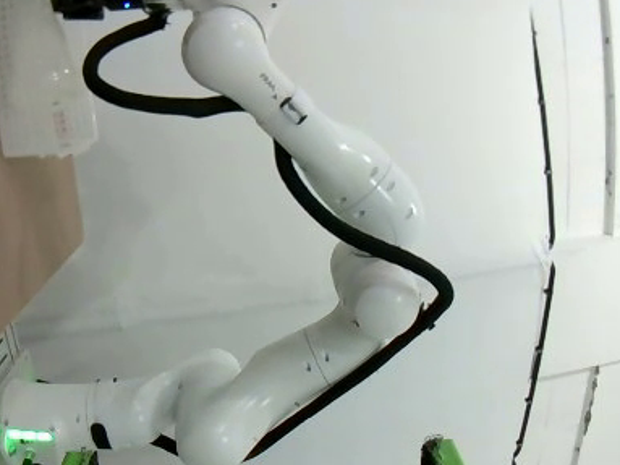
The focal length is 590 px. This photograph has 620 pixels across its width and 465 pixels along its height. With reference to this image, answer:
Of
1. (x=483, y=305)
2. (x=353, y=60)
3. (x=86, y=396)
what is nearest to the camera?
(x=86, y=396)

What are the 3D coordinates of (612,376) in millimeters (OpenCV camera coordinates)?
(1101, 490, 1883)

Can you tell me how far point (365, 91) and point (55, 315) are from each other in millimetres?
1129

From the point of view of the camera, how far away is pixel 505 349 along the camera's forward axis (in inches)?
69.66

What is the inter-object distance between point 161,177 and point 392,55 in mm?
726

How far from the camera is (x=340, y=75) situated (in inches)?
59.82

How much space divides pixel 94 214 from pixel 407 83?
958 mm

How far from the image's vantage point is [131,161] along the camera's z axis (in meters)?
1.611

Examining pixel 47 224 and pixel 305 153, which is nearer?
pixel 305 153

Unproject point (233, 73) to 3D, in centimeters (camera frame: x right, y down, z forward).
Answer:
(-8.1, -17.5, 62.7)

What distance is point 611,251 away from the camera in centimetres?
172.6

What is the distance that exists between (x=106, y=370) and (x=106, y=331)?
0.128 metres

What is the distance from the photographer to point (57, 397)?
2.825ft

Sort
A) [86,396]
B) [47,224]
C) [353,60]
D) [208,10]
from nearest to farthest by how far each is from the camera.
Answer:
[208,10]
[47,224]
[86,396]
[353,60]

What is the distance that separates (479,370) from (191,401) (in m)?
1.180

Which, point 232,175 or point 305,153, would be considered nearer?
point 305,153

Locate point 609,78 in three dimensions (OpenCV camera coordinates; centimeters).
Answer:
(91.1, -47.2, 158.6)

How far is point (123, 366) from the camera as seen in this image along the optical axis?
5.701 ft

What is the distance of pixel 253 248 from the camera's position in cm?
171.2

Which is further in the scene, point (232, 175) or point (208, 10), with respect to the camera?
point (232, 175)

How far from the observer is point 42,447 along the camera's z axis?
0.827m

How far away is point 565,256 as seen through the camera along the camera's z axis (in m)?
1.707

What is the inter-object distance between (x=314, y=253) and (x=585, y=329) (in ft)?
3.079
